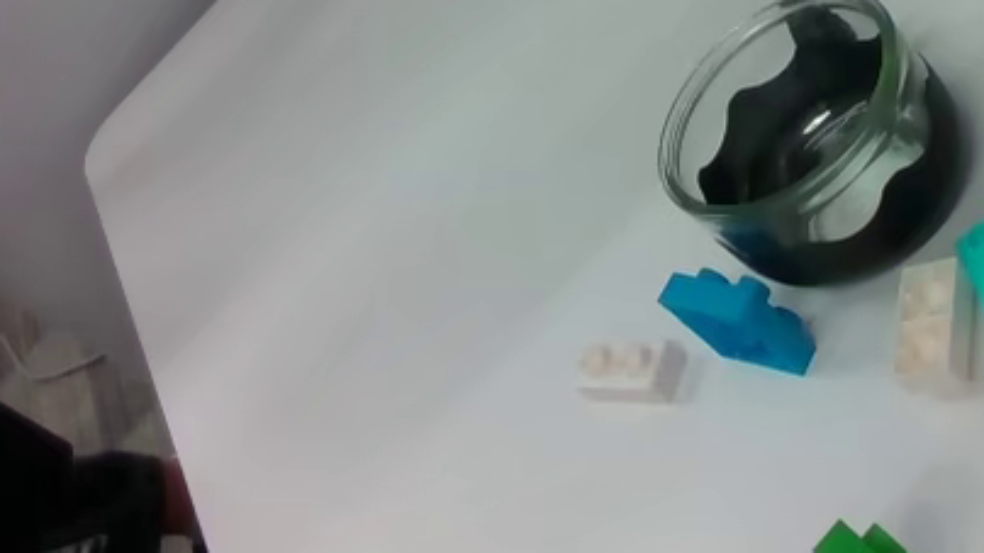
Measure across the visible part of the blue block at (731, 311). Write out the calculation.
Actual span ≈ 4.1 cm
Edges: (688, 274), (804, 374)
Span in pixels = √((804 - 688)² + (374 - 274)²) = 153 px
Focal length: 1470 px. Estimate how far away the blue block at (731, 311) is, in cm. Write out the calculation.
Depth = focal length · actual span / span in pixels = 1470 · 4.1 / 153 = 39.4 cm
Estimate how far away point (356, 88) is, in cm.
64.8
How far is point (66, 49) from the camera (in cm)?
81.4
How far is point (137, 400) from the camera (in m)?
2.063
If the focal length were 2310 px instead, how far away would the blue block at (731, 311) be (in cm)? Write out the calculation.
Depth = focal length · actual span / span in pixels = 2310 · 4.1 / 153 = 61.9 cm
